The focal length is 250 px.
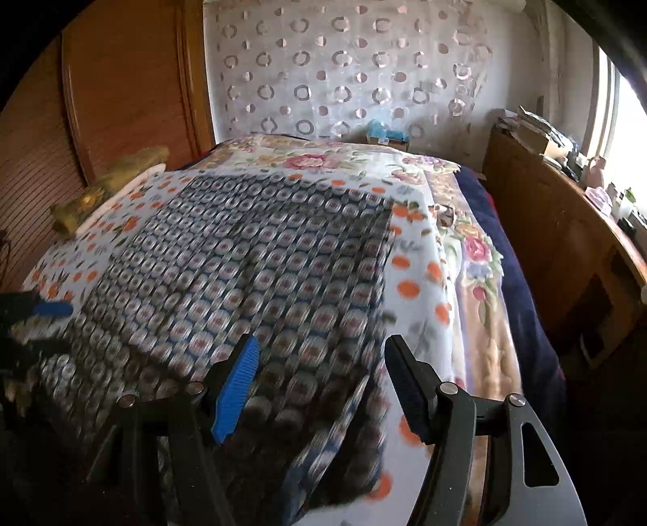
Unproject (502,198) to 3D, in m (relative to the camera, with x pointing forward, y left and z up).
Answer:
(1.414, -1.305, 0.560)

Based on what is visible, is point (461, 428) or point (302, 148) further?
point (302, 148)

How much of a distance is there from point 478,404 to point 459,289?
2.059 feet

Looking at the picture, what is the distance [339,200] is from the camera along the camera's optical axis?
27.4 centimetres

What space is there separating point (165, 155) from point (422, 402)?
2.311 ft

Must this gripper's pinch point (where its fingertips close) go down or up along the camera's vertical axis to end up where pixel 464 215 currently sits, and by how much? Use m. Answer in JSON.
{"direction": "up", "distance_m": 0.278}

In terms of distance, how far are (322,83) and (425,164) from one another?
1129 millimetres

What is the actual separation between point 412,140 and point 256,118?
134.3 centimetres

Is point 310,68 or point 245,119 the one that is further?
point 245,119

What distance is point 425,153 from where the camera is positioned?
1806 mm

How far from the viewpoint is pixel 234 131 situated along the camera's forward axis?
77.20 inches

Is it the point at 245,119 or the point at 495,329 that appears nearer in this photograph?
the point at 495,329

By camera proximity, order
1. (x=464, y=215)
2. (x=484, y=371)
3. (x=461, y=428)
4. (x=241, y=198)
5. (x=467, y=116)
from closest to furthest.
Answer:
(x=461, y=428), (x=241, y=198), (x=484, y=371), (x=464, y=215), (x=467, y=116)

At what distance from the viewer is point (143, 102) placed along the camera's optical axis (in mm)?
690

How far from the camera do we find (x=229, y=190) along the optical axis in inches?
12.19

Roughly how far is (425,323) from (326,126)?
207.4cm

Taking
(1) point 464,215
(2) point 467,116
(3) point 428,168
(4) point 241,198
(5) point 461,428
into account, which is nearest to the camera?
(5) point 461,428

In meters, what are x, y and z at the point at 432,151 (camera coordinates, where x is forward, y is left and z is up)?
(1.774, -0.922, 1.046)

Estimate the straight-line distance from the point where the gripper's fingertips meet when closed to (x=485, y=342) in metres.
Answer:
0.56

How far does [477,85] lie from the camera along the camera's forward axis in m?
1.25

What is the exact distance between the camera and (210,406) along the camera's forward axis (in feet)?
0.21

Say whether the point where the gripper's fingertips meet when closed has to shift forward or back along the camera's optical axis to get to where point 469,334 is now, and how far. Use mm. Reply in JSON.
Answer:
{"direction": "forward", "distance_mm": 395}

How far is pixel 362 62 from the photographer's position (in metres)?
1.37

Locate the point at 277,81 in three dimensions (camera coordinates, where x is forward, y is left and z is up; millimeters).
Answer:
(1578, 361, 1591)

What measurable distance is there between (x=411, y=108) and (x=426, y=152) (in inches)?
15.74

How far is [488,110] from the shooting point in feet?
4.48

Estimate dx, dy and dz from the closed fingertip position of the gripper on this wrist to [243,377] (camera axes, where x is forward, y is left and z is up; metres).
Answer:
(-0.041, 0.031, -0.002)
